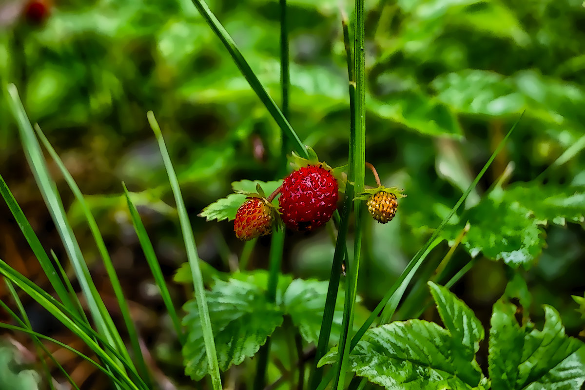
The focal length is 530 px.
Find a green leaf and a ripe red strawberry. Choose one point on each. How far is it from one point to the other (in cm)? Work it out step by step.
Green leaf: at (229, 324), depth ≈ 12.4 cm
Ripe red strawberry: at (308, 197), depth ≈ 10.5 cm
Offset across the image ≈ 3.5 cm
Depth offset = 12.4 - 10.5 = 1.9 cm
Distance = √(offset across the image² + depth offset²) = √(3.5² + 1.9²) = 4.0 cm
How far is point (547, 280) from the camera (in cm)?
17.5
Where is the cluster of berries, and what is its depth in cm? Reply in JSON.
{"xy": [306, 202], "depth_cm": 10.6}
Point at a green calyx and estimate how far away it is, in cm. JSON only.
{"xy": [323, 165], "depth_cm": 11.3}
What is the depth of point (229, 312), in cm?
12.7
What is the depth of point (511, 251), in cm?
13.1
